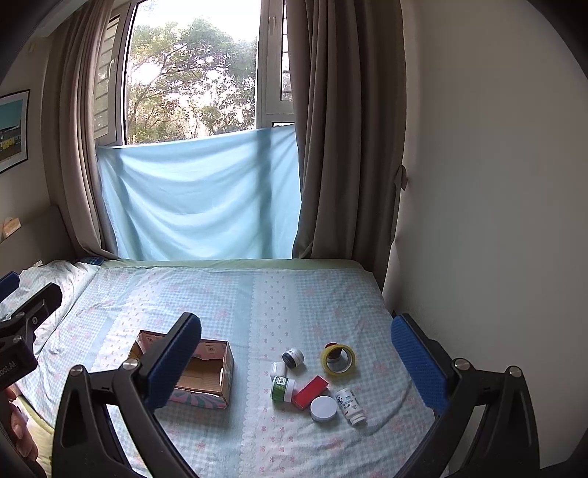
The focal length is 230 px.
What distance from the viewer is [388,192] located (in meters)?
0.925

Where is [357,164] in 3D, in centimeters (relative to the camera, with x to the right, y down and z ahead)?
(27.9, -38.0, 90.4)

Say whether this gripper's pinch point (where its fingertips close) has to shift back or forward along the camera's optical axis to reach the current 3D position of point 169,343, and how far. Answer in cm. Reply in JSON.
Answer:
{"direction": "back", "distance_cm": 4.9}

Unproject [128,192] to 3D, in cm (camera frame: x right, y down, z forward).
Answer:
(-102.4, -36.8, 109.0)

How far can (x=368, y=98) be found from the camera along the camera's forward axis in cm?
75.1

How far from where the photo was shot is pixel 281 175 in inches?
44.28

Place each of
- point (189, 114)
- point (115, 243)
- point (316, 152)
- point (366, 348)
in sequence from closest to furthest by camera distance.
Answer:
point (366, 348), point (316, 152), point (189, 114), point (115, 243)

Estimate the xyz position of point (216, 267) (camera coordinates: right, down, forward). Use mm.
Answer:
(-373, 72, 1048)

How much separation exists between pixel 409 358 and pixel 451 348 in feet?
2.447

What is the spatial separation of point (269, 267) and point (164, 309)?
1.698 feet

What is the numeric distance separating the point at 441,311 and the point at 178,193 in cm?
138.8

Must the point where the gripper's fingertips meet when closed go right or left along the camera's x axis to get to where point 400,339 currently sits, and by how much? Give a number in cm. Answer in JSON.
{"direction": "right", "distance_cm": 5.5}

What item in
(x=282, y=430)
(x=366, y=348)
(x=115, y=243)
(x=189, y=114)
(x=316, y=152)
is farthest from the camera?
(x=115, y=243)

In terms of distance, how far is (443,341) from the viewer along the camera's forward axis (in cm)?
63.7

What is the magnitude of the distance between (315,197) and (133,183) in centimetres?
108.0

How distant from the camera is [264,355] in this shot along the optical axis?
0.660 meters

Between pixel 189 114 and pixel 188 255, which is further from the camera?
pixel 188 255

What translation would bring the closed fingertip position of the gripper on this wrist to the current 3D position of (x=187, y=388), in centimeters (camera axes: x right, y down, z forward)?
(-26.9, 30.8, 31.8)

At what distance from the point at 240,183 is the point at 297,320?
758 mm

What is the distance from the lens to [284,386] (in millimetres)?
511

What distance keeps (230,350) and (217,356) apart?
0.063 metres

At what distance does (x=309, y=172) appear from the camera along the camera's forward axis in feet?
2.963

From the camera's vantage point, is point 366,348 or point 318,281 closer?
point 366,348

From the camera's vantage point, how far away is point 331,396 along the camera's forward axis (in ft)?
1.744

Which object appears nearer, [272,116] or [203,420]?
[203,420]

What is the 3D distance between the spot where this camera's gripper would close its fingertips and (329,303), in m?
0.759

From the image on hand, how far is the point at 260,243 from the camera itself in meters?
1.321
